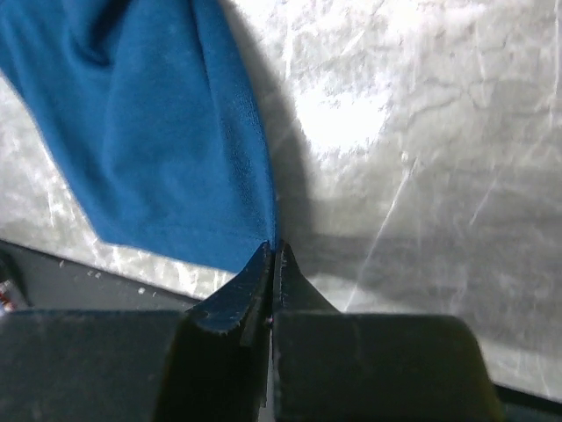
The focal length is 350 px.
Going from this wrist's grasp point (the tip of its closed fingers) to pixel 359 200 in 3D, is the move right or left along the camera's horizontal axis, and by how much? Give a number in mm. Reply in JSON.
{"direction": "right", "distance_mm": 31}

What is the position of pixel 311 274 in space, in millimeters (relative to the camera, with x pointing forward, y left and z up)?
(153, -10, -29)

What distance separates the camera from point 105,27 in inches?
5.45

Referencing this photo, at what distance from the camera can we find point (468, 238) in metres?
0.11

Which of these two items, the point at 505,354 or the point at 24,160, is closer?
the point at 505,354

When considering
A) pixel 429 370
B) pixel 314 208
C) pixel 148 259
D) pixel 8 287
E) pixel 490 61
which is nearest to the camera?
pixel 429 370

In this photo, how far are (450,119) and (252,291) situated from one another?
0.242 feet

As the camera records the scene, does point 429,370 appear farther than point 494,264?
No

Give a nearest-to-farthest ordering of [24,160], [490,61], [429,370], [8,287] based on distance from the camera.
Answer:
[429,370] → [490,61] → [24,160] → [8,287]

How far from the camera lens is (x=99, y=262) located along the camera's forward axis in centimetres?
25.6

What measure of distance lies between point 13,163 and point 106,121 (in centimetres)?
15.3

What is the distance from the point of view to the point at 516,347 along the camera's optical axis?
120 mm

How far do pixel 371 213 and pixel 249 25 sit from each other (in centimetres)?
7.7

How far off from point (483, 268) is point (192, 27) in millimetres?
130

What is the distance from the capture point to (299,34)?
0.11m

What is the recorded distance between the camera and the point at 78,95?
0.555 feet

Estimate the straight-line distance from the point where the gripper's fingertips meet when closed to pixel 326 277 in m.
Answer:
0.02

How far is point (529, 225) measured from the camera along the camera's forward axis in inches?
3.96

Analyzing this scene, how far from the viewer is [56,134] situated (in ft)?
0.60

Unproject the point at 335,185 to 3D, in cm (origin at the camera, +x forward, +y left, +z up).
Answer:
(12.7, -1.7, 0.8)

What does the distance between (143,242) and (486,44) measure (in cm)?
18.3

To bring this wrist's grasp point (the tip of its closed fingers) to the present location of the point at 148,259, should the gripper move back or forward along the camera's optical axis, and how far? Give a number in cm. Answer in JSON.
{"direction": "forward", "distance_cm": 6.9}

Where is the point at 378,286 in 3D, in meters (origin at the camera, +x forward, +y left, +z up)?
(0.138, -0.036, -0.031)

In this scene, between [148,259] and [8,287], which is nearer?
[148,259]

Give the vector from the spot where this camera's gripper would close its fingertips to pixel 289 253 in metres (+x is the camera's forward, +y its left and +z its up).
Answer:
(-0.018, -0.006, 0.002)

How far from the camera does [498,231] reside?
106 mm

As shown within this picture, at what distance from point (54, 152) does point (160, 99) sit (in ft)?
0.30
